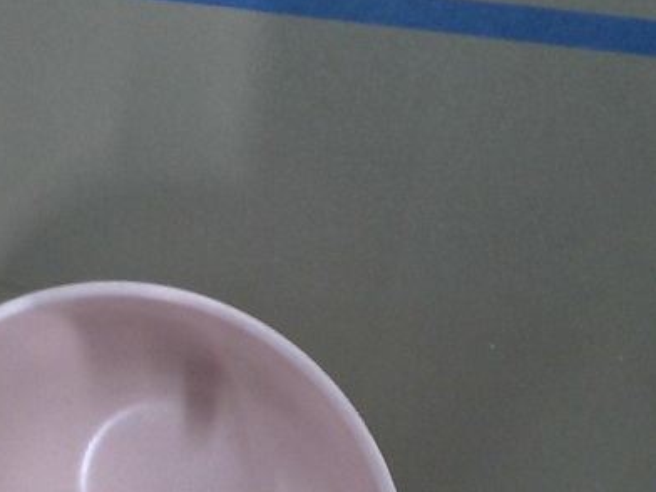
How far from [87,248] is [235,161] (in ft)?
0.159

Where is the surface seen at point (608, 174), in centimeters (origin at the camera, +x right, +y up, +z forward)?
(7.6, 1.9, 21.4)

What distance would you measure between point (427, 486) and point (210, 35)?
0.138 m

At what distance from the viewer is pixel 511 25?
0.696ft

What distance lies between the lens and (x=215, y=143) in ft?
0.703

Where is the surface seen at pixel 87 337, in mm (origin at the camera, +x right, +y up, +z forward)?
(-58, -22, 186)

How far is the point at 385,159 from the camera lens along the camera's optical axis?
214 millimetres

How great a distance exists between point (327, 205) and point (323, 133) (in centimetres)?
2.0

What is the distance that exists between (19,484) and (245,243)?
0.274ft

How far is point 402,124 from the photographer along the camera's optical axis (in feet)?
0.701

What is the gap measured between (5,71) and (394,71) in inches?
4.38

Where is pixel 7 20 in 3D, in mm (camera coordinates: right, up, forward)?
(-93, 65, 213)

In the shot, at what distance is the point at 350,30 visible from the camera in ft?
0.698

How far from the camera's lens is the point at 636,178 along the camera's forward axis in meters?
0.214

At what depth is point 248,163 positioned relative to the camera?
0.703 feet

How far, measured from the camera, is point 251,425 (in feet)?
0.657

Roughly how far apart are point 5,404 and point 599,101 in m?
0.172

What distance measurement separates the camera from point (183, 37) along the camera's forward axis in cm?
21.3
